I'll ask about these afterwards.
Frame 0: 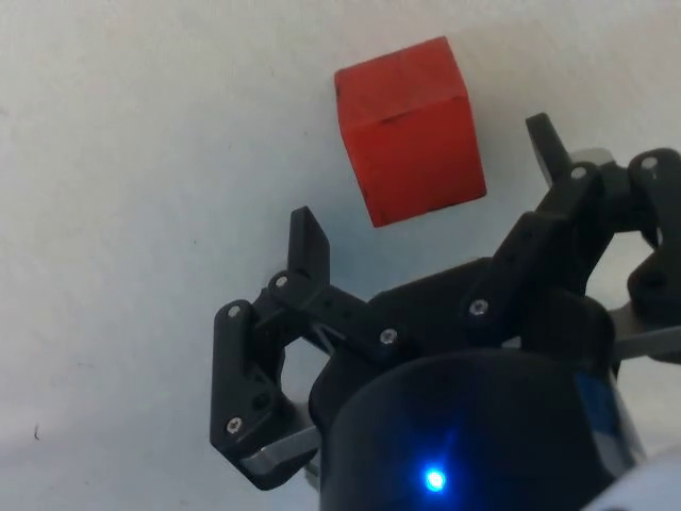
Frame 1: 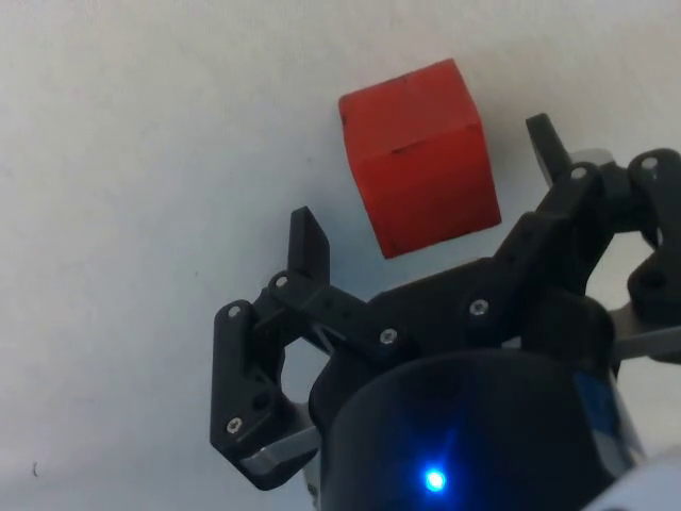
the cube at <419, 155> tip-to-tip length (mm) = 68
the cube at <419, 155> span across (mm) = 48
